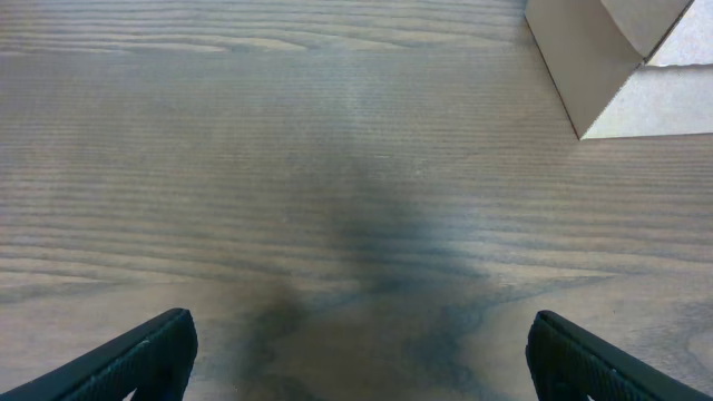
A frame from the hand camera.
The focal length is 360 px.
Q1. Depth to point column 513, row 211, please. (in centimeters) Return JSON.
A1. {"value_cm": 20.3}

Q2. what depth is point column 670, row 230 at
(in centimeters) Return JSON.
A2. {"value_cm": 19.6}

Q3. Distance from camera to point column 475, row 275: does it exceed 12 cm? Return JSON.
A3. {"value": true}

